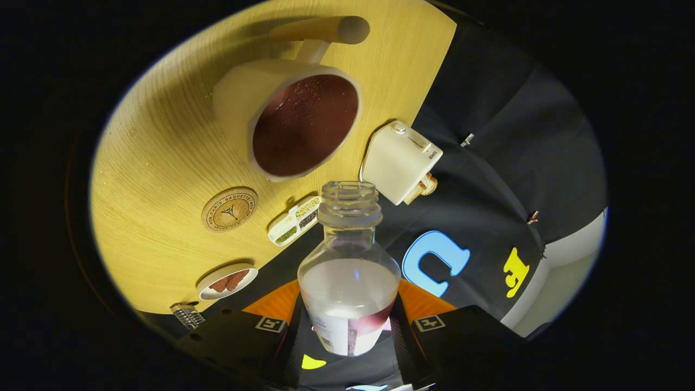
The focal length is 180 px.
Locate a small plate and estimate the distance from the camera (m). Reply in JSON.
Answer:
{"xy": [227, 282], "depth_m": 0.300}

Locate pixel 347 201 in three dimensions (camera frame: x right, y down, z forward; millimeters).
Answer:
(-2, -1, 86)

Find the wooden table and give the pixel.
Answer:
(158, 180)

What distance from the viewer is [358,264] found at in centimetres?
9.1

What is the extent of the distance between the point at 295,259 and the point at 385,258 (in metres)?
0.58

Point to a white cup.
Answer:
[295,117]

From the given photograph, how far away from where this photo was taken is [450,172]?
0.80 m

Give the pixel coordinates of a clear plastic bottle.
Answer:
[349, 260]

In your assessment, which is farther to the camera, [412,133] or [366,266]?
[412,133]

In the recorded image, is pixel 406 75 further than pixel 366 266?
Yes

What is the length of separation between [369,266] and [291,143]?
11.0 cm

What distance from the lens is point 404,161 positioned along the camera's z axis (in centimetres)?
36.9

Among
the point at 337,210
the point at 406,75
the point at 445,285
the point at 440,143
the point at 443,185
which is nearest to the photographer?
the point at 337,210

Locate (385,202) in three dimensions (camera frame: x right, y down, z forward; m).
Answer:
(0.134, 0.001, 0.706)

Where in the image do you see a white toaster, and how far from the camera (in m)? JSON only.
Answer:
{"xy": [400, 161], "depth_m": 0.373}

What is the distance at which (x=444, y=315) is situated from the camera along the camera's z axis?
6.6 cm

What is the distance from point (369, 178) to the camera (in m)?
0.50

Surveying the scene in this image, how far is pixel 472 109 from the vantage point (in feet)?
2.23

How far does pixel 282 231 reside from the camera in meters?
0.36

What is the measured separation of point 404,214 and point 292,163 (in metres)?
0.64

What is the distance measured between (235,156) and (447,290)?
84.2 centimetres

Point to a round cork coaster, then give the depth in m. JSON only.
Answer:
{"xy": [229, 209], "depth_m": 0.202}

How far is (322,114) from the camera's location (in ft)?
0.38
